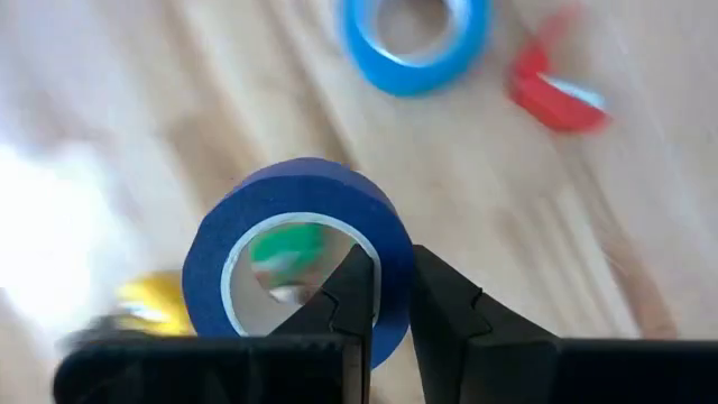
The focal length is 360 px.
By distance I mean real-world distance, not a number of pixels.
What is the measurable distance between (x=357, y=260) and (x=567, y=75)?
136 millimetres

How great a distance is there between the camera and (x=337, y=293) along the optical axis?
0.243 feet

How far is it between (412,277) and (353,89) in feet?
0.363

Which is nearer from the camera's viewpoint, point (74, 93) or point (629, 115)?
point (629, 115)

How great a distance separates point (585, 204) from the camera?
0.548 ft

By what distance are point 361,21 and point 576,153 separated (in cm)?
11.3

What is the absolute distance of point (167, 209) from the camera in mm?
196

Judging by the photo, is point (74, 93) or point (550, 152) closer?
point (550, 152)

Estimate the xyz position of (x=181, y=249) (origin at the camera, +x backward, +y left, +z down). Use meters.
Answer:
(-0.198, 0.099, 0.024)

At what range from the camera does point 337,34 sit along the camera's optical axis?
17.2cm

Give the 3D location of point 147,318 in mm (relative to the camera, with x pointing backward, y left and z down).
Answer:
(-193, 115, 61)

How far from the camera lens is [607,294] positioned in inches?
6.73

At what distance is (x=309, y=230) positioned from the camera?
0.173m

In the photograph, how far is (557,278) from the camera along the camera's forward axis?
0.567ft

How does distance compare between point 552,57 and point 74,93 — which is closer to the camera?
point 552,57

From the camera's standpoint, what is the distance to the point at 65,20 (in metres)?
0.190

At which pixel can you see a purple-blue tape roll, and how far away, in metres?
(298, 253), 0.175 metres

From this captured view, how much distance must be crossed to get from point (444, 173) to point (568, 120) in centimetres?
5.6
